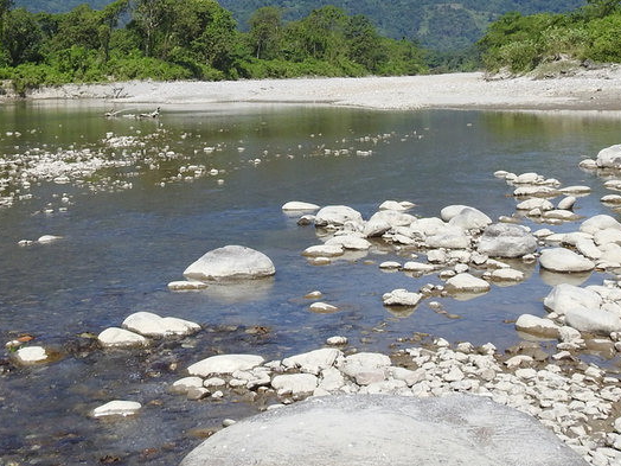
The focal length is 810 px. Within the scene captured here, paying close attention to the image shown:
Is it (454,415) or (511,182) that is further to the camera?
(511,182)

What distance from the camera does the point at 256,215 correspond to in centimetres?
1498

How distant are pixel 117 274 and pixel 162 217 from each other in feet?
13.4

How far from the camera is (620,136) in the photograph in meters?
26.3

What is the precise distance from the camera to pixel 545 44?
5231cm

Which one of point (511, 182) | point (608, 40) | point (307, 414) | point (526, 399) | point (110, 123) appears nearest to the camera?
point (307, 414)

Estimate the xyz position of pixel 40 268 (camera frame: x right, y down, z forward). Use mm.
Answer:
(-3794, 488, 11332)

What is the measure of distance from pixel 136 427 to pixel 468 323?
3808mm

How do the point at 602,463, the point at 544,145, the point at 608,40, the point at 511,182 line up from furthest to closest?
the point at 608,40 → the point at 544,145 → the point at 511,182 → the point at 602,463

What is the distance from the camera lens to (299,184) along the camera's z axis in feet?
60.4

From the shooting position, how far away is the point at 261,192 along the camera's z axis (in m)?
17.5

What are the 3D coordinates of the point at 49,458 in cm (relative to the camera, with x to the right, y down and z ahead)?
(-189, 161, 589)

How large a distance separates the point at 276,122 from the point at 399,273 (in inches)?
1127

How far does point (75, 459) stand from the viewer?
19.3 feet

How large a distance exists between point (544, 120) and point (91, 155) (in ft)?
61.8

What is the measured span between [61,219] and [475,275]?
8.15 m

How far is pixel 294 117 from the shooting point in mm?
41404

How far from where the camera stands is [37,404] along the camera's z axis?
6808 mm

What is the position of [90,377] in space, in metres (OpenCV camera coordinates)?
(-2.00, 1.30, 7.38)

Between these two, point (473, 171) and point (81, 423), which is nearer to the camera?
point (81, 423)

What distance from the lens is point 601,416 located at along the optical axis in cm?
629

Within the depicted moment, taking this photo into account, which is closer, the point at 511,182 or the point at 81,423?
the point at 81,423

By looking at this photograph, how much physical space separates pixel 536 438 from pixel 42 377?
15.9 feet
